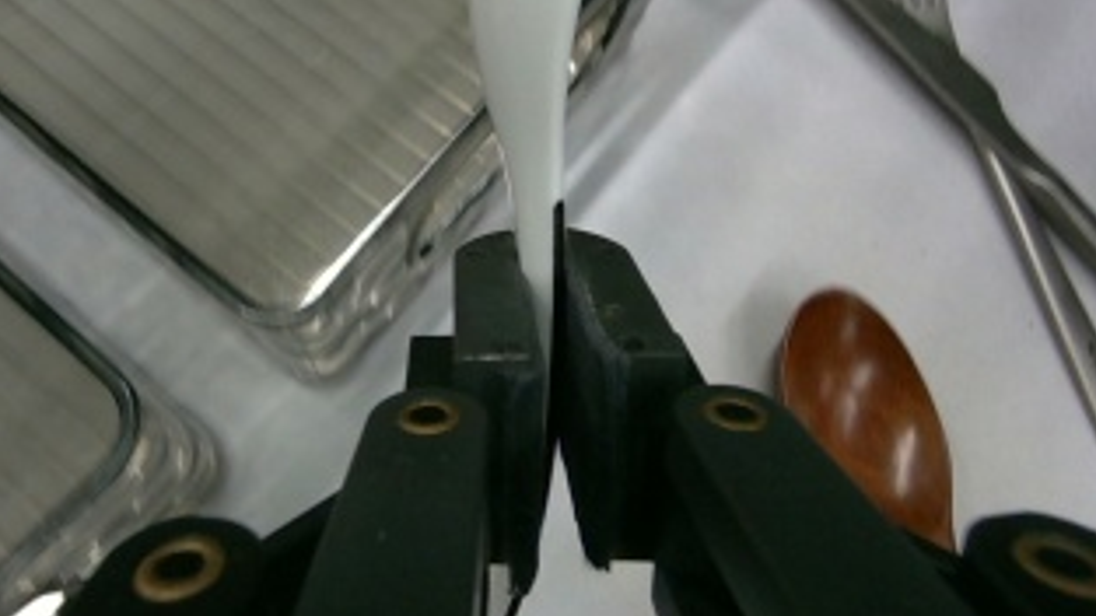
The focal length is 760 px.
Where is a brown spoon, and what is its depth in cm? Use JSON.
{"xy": [856, 393], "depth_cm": 19.2}
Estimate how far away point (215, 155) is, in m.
0.217
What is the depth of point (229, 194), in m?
0.214
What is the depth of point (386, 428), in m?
0.070
